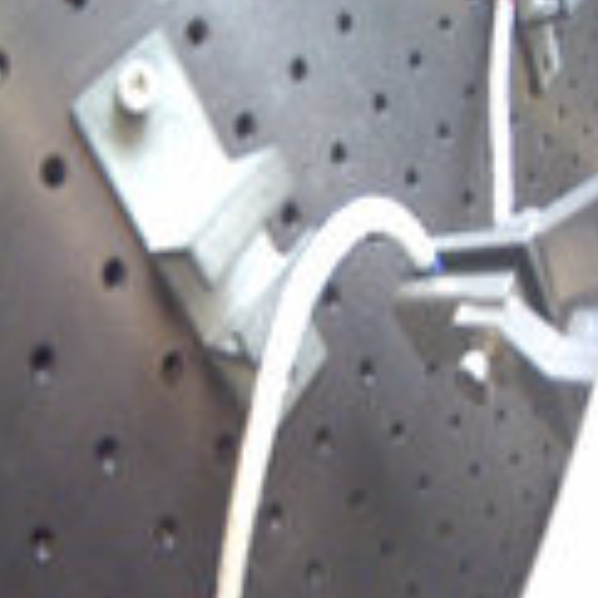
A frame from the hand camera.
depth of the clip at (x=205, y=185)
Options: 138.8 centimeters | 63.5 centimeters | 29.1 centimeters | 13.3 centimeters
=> 13.3 centimeters
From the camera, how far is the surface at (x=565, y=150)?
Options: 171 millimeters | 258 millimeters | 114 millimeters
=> 258 millimeters
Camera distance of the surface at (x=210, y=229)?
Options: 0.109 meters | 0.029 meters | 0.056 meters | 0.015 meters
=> 0.109 meters
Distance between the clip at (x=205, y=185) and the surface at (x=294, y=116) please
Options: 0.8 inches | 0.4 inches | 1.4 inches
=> 1.4 inches
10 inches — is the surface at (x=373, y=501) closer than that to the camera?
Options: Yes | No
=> Yes
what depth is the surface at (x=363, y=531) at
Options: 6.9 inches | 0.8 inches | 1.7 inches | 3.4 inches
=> 6.9 inches
